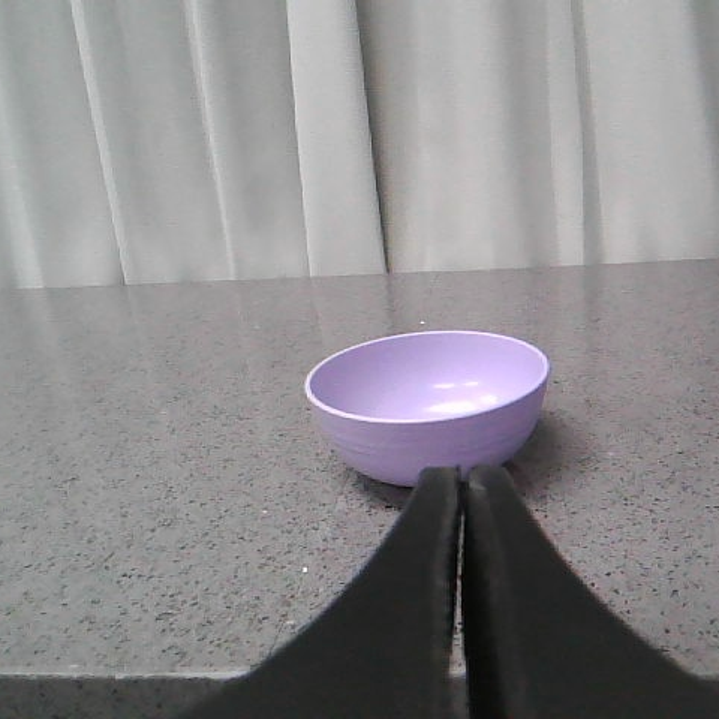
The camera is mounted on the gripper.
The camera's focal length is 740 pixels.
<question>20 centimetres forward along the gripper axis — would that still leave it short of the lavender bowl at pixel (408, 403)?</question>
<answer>yes</answer>
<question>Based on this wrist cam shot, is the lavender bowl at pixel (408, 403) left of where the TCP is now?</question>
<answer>yes</answer>
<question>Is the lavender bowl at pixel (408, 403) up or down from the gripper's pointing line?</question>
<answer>down</answer>
